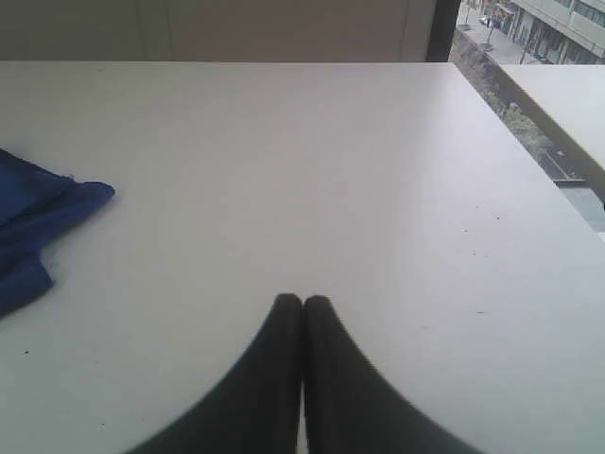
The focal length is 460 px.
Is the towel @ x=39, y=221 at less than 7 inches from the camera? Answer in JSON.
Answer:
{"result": false}
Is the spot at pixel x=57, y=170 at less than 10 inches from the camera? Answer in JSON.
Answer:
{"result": false}
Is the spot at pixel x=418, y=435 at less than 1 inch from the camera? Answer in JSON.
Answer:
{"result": false}
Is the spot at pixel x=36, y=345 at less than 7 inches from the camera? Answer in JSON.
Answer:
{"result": false}
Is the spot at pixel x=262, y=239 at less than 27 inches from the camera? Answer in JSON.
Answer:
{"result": true}
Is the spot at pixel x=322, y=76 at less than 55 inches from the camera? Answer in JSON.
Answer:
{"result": true}
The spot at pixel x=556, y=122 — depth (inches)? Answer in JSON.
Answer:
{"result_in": 22.7}
